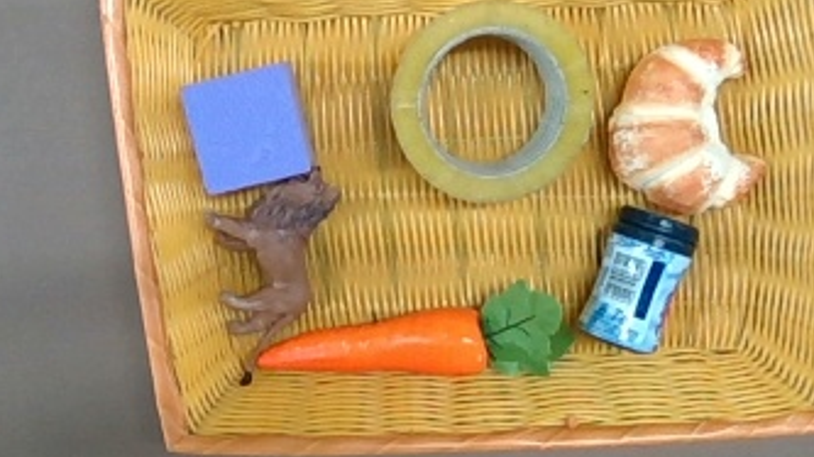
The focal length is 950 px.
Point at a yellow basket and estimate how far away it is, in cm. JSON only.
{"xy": [754, 362], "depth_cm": 57.1}
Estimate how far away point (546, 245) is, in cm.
58.0
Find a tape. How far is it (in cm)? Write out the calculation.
Pixel: (563, 130)
Opposite edges: (420, 173), (565, 28)
Apparent span = √((565 - 420)² + (173 - 28)²) = 205 px
Actual span ≈ 11.0 cm
Depth = focal length × actual span / apparent span = 950 × 11.0 / 205 = 51.0 cm
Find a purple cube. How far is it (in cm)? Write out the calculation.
Pixel: (248, 118)
Opposite edges: (193, 142), (304, 115)
Apparent span = √((304 - 193)² + (142 - 115)²) = 114 px
Actual span ≈ 6.3 cm
Depth = focal length × actual span / apparent span = 950 × 6.3 / 114 = 52.5 cm
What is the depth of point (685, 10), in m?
0.548
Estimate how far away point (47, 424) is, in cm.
61.9
